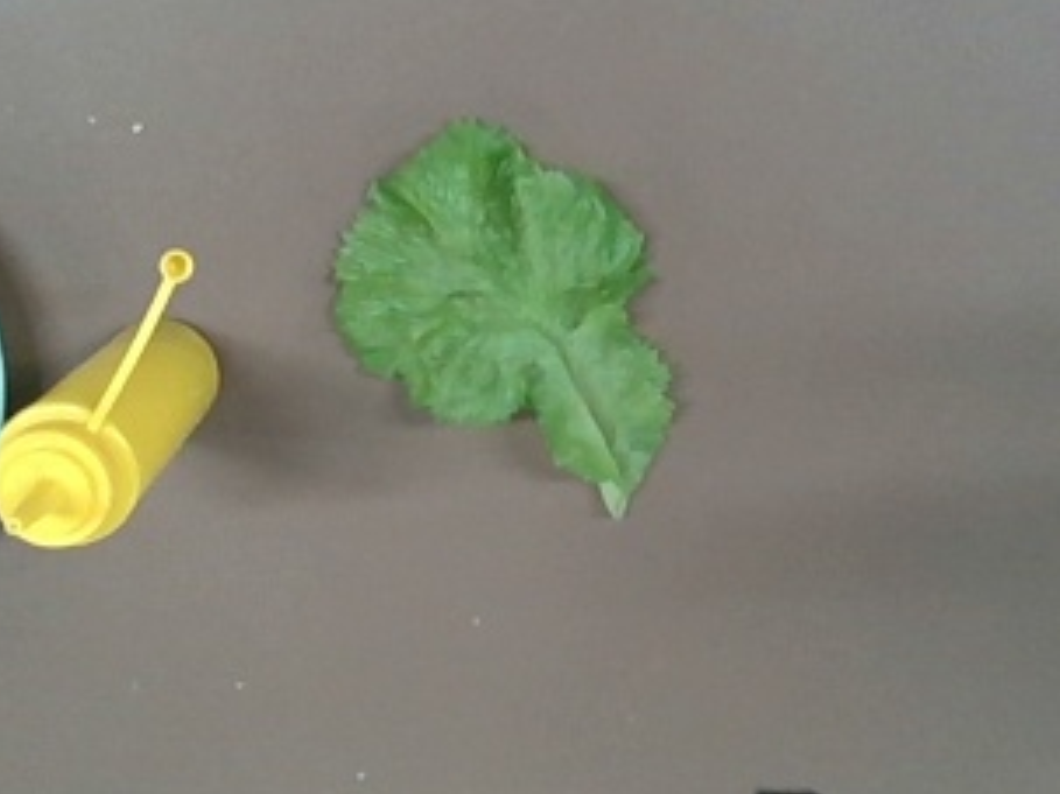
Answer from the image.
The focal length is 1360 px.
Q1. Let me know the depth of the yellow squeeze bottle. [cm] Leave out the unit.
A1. 40.9

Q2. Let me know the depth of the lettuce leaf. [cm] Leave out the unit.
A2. 53.7

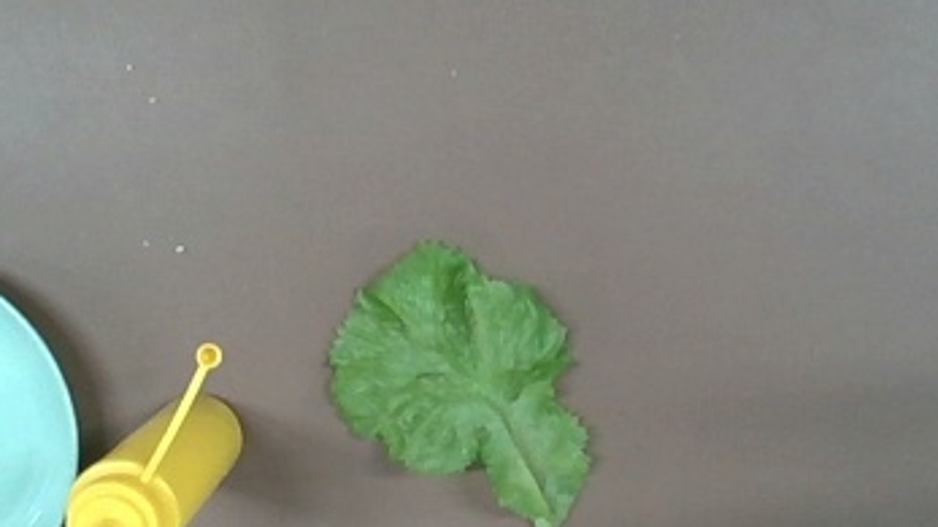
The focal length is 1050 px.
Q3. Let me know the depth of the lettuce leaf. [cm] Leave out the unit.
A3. 54.3

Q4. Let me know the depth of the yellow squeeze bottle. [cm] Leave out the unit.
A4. 41.3

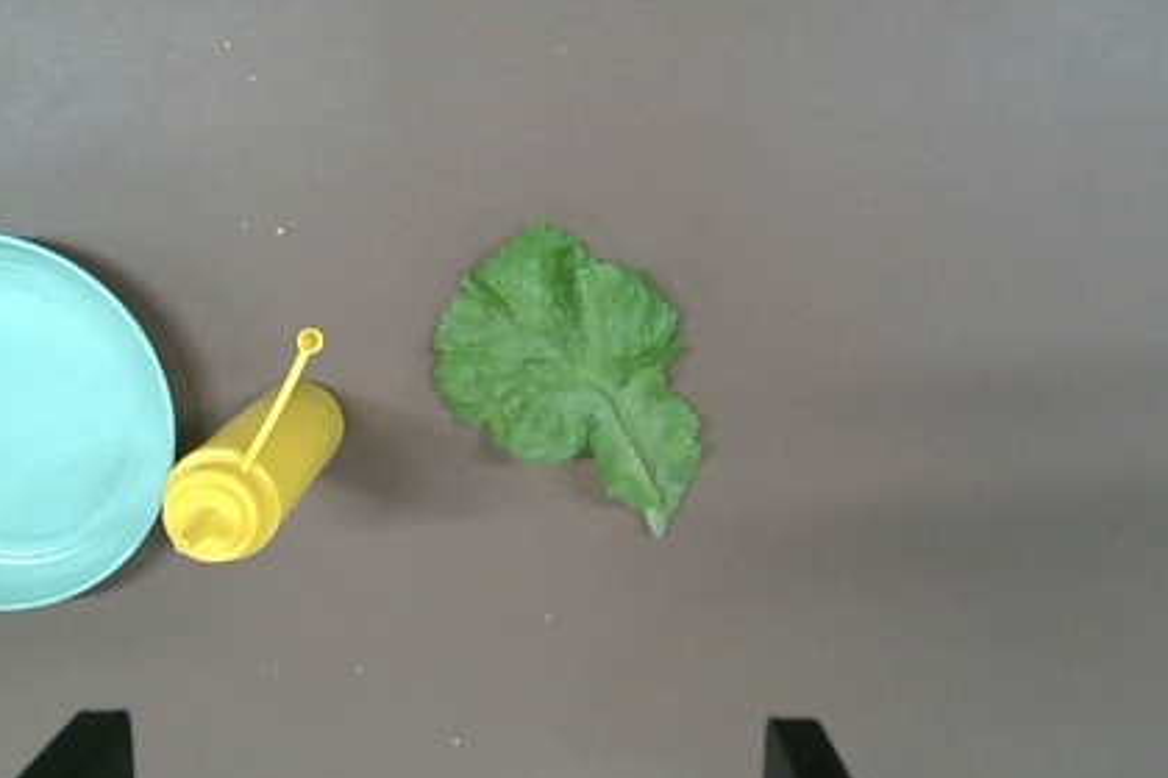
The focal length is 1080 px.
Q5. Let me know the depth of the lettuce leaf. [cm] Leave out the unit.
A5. 54.3

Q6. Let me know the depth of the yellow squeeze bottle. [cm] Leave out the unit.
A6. 41.3

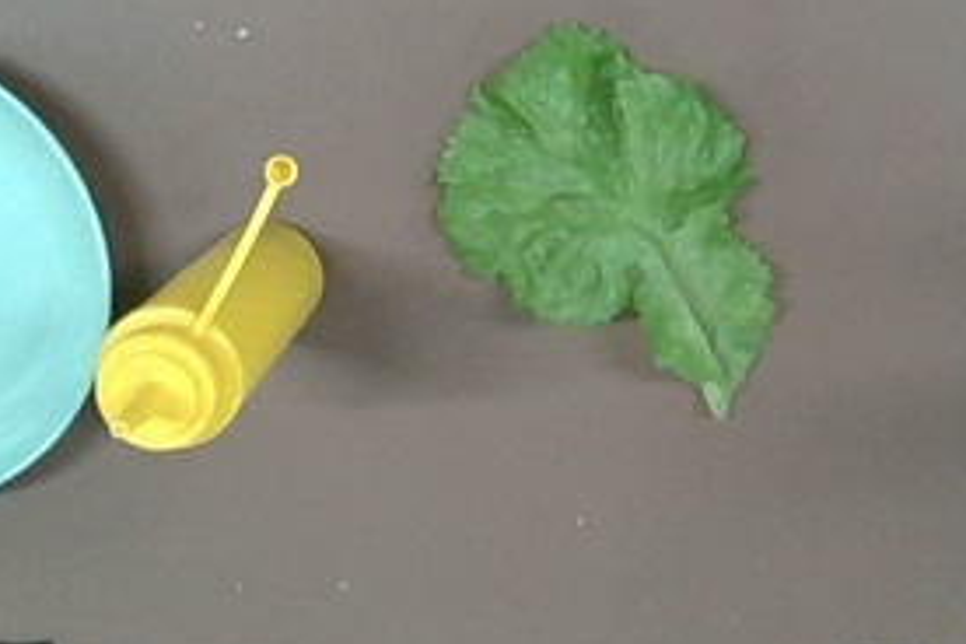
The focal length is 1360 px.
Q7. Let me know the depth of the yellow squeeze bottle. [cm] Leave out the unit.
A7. 41.2

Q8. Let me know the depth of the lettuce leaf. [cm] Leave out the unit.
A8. 54.2

